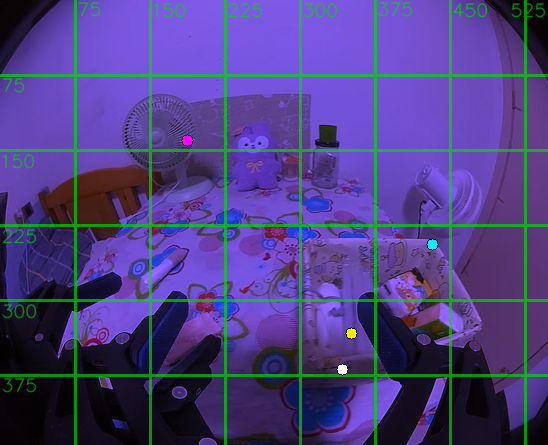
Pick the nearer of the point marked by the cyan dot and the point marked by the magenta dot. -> the point marked by the cyan dot
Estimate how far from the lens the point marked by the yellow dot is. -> approx. 7 inches
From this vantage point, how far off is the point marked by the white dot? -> approx. 5 inches
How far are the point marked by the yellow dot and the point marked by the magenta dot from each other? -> approx. 21 inches
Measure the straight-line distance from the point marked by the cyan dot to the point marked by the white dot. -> approx. 9 inches
